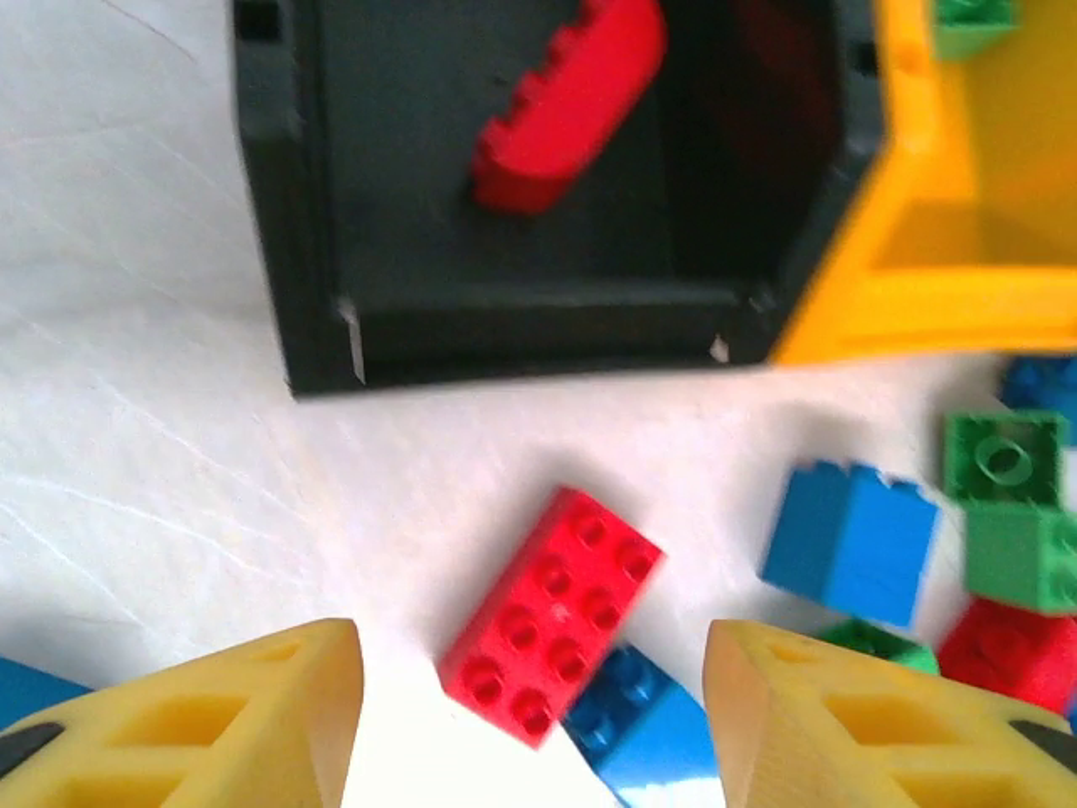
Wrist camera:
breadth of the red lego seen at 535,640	1.4 inches
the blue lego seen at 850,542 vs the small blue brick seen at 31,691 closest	The small blue brick
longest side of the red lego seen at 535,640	2.5 inches
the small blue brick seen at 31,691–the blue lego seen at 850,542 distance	8.5 inches
